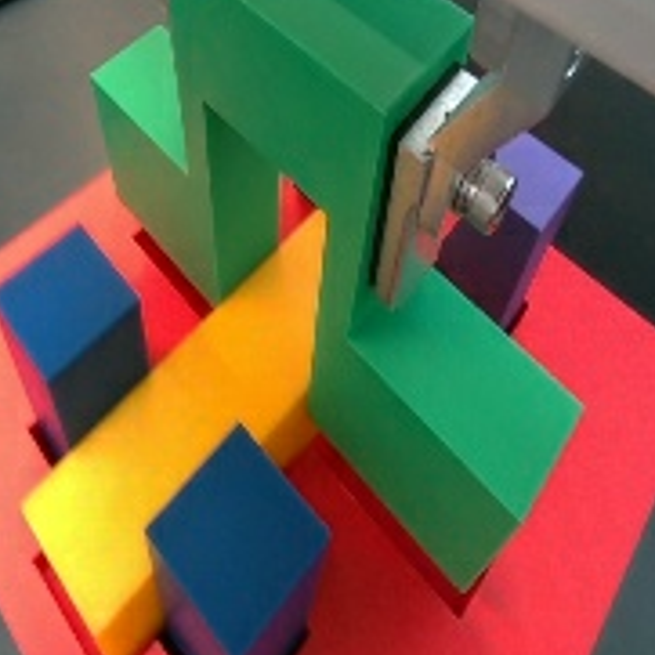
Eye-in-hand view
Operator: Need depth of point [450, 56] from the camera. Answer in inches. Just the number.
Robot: 4.2
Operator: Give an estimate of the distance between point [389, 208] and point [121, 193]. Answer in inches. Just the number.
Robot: 4.9
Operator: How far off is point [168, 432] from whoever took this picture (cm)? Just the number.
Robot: 16.3
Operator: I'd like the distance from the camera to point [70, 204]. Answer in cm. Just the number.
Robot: 23.3
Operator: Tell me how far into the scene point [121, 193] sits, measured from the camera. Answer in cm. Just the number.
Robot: 20.2
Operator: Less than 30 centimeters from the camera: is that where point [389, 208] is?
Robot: Yes.
